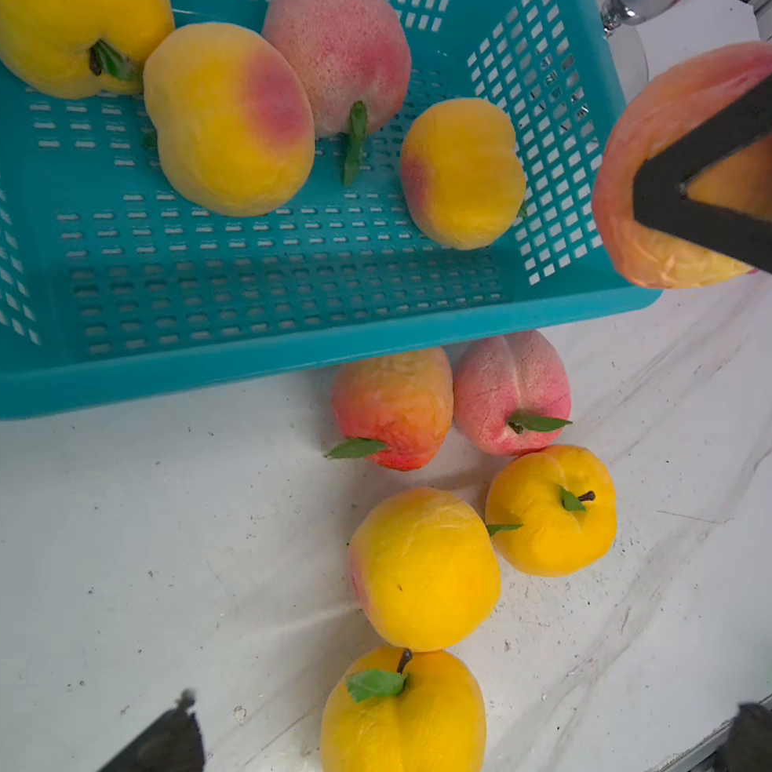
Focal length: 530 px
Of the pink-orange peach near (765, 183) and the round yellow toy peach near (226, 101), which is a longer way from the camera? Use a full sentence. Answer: Between the pink-orange peach near (765, 183) and the round yellow toy peach near (226, 101), the one lying at greater depth is the round yellow toy peach.
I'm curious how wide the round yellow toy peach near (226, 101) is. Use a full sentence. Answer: Measured across, the round yellow toy peach near (226, 101) comes to 7.1 cm.
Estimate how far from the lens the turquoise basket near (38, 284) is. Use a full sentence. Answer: The estimated depth of the turquoise basket near (38, 284) from the camera is 24.3 cm.
